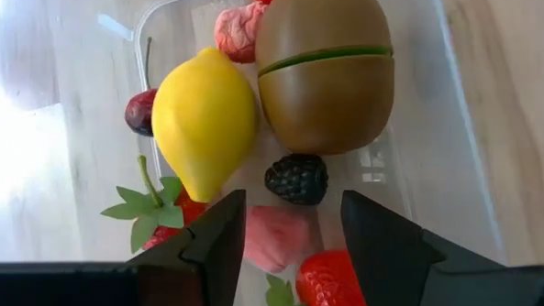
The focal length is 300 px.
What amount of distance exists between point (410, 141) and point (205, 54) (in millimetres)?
97

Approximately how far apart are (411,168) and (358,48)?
0.218ft

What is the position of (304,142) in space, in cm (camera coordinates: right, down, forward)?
(1.2, -0.4, 10.7)

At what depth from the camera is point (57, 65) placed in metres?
0.168

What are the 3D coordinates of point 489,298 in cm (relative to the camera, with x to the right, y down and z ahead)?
(3.3, 2.2, 4.5)

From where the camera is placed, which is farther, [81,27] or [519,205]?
[81,27]

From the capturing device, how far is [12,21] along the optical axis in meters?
0.175

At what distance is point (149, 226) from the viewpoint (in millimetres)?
148

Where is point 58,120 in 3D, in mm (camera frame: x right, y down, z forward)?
(-121, -18, 167)

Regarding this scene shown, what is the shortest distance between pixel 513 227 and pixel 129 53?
203 mm

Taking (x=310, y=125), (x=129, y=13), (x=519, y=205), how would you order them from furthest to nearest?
1. (x=129, y=13)
2. (x=519, y=205)
3. (x=310, y=125)

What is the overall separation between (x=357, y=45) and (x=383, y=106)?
0.024 m

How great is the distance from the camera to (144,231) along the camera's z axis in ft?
0.494

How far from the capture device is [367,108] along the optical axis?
10.1 centimetres

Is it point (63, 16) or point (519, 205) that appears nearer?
point (519, 205)

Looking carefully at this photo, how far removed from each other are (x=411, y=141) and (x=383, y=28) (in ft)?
0.182

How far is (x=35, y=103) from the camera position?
0.170 m

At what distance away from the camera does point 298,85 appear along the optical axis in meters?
0.098

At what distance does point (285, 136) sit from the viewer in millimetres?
110

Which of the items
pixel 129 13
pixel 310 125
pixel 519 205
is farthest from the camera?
pixel 129 13

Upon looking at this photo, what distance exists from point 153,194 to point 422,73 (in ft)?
0.456

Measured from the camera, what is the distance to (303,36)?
0.312 feet

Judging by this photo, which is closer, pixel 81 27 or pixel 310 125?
pixel 310 125
